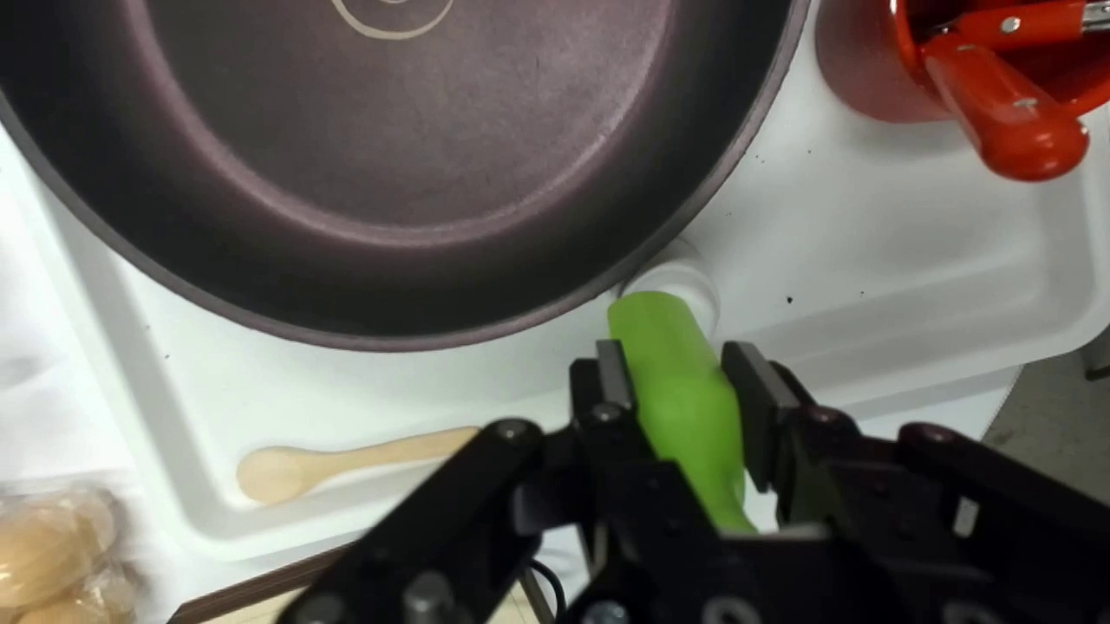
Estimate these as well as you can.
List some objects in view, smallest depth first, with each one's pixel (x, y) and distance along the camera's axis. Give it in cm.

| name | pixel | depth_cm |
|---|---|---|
| red handled utensil | [1018, 130] | 12.8 |
| red mug | [888, 61] | 21.5 |
| black frying pan | [360, 174] | 29.1 |
| white tray | [870, 259] | 29.5 |
| bag of bread rolls | [48, 544] | 29.7 |
| wooden spoon | [271, 475] | 32.5 |

